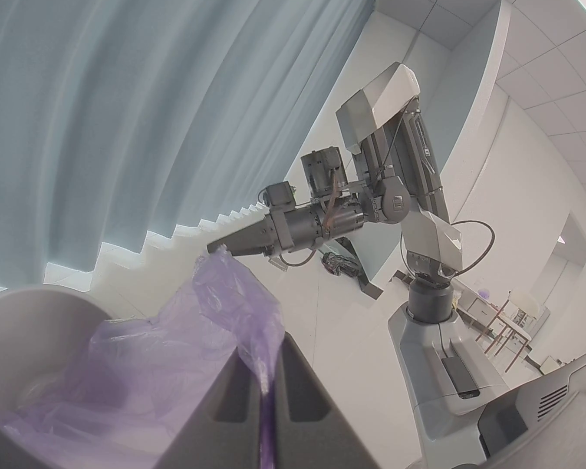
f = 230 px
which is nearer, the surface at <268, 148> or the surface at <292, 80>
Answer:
Going with the surface at <292, 80>.
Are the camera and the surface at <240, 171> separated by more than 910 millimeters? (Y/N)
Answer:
Y
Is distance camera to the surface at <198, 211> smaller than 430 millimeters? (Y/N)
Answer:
N
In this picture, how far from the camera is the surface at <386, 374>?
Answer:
Approximately 896 millimeters.
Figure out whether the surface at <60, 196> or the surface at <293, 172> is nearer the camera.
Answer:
That would be the surface at <60, 196>.
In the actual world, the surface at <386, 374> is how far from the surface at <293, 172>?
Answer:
Just about 2141 millimeters.
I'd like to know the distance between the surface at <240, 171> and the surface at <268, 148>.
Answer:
Just about 310 millimeters.
